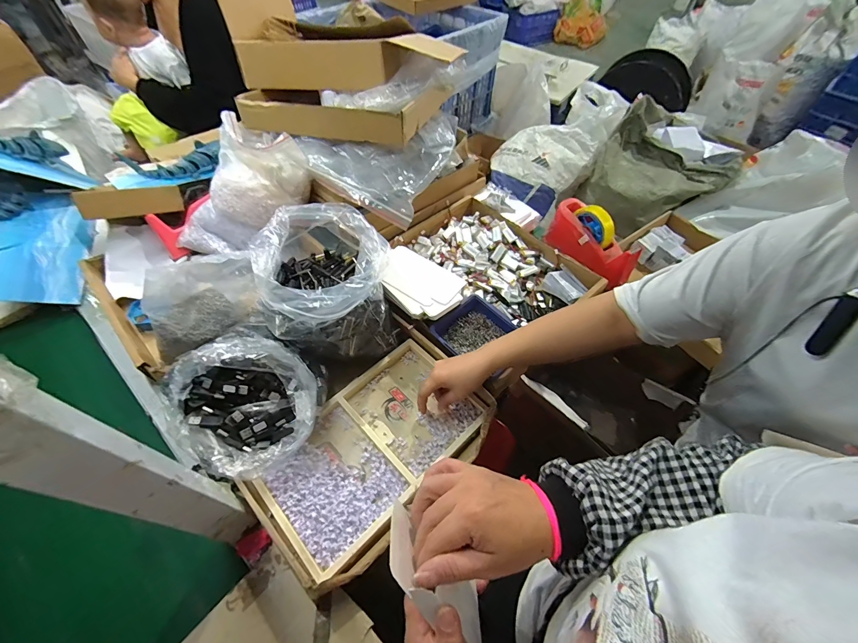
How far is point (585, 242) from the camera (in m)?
0.716
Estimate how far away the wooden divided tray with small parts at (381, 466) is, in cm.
55.6
